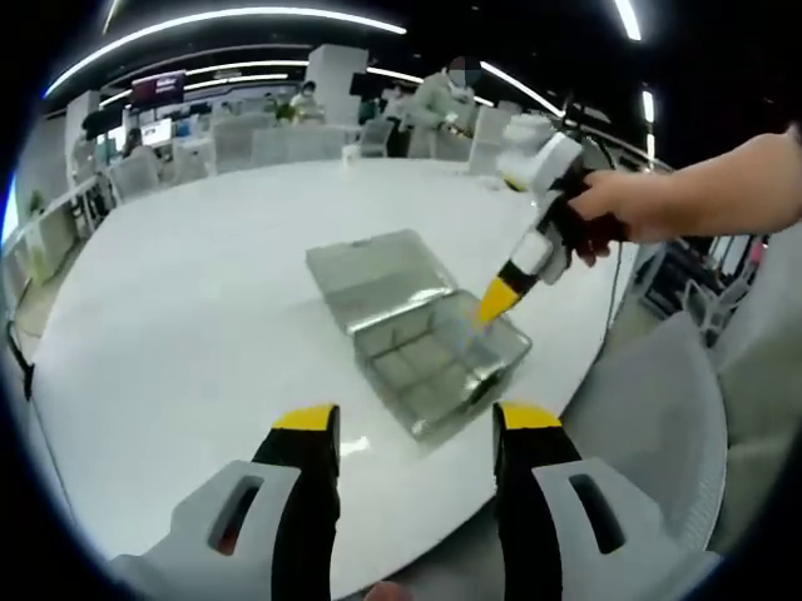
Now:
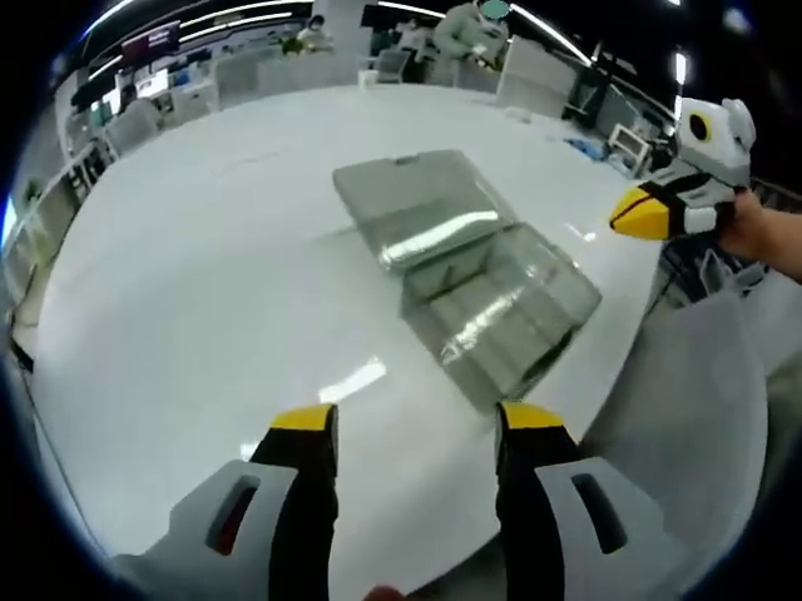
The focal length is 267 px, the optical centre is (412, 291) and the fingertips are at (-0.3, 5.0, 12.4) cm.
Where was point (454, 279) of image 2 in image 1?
[401, 338]
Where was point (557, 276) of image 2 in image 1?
[492, 332]
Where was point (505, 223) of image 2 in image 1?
[447, 291]
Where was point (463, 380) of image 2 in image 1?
[405, 418]
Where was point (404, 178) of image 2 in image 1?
[360, 258]
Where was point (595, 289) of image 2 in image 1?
[525, 340]
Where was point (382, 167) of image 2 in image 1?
[343, 249]
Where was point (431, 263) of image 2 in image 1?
[379, 326]
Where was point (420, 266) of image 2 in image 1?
[369, 328]
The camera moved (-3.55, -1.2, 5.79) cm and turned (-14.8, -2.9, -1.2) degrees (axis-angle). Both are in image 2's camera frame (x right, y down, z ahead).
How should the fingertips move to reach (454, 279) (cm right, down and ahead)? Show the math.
Same point in image 1: (401, 338)
Lens distortion: small
With the camera's turn undone = (401, 338) rotated by (14.8, 2.9, 1.2) degrees = (414, 268)
Shift in x = 414 - 454 = -40 px
Pixels from centre = 414 - 412 = 2 px
Depth = (focal length × move right - pixels from centre × move ahead) / shift = (267 × (-3.55) - 2 × 5.79) / (-40) = (-947.85 - 11.58) / (-40) = -959.43 / (-40) = 24.0 cm
Right of the camera = (x - centre x) × depth / focal length = (454 - 412) × 24.0 / 267 = 3.8 cm
Down from the camera = (y - centre y) × depth / focal length = (279 - 291) × 24.0 / 267 = -1.1 cm
Offset = (right, down, depth) - fingertips = (3.8, -1.1, 24.0) - (-0.3, 5.0, 12.4) = (4.1, -6.1, 11.6) cm
Is that point where the fingertips would close? no
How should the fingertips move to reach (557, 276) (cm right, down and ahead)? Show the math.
Same point in image 1: (492, 332)
Lens distortion: too large to triangulate
Estimated depth ≈ 24.9 cm
Right of the camera ≈ 15.0 cm
Down from the camera ≈ -1.6 cm
Offset = (right, down, depth) - fingertips = (15.0, -1.6, 24.9) - (-0.3, 5.0, 12.4) = (15.3, -6.6, 12.5) cm
Is that point where the fingertips would close? no
